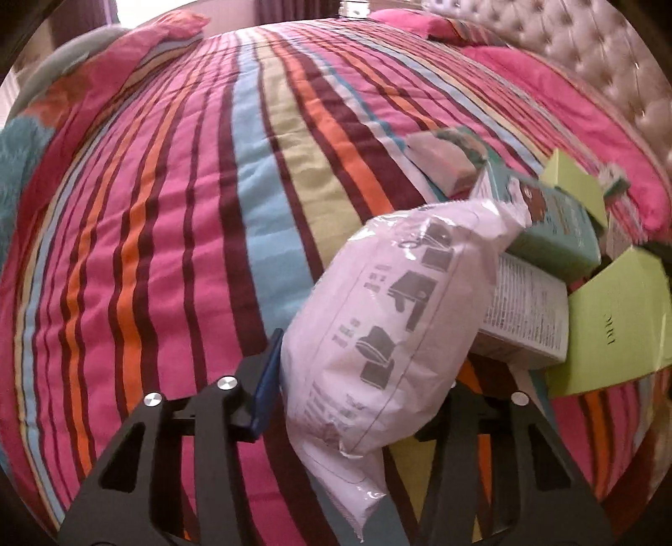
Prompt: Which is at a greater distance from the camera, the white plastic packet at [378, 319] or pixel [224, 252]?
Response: Pixel [224, 252] lies farther out.

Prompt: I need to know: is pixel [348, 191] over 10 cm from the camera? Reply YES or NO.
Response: YES

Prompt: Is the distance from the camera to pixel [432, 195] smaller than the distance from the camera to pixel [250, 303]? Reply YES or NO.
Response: NO

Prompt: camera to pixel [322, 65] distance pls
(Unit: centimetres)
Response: The depth is 28.6 cm.

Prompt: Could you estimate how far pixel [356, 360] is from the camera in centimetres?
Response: The depth is 6.6 cm.

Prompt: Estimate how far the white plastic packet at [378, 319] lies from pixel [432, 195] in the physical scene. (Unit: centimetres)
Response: Just about 12.8 cm.

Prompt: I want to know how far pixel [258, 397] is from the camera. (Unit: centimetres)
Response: About 7.4 cm from the camera.

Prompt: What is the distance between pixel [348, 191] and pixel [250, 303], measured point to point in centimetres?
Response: They're about 9.2 cm apart.

